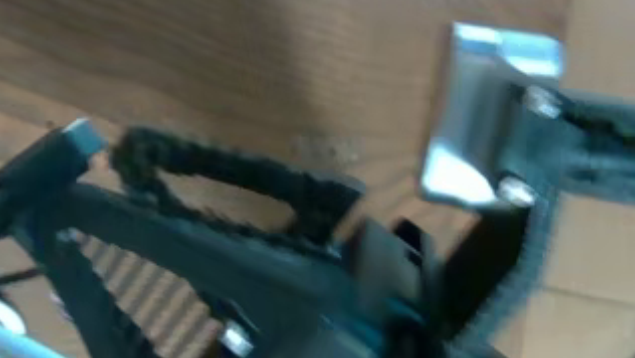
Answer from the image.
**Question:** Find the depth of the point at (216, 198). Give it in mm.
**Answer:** 360 mm

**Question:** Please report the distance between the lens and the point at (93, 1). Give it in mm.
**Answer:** 307 mm

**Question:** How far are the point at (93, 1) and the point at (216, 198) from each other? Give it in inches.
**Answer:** 5 in

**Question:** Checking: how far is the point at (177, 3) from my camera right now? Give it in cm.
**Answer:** 35 cm

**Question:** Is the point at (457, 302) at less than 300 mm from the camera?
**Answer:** Yes

